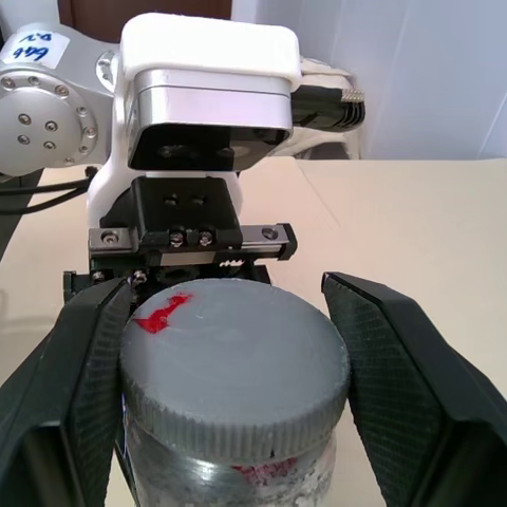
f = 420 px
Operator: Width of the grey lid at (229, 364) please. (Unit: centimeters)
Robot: 4.3 cm
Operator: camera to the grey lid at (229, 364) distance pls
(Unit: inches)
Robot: 3.1 in
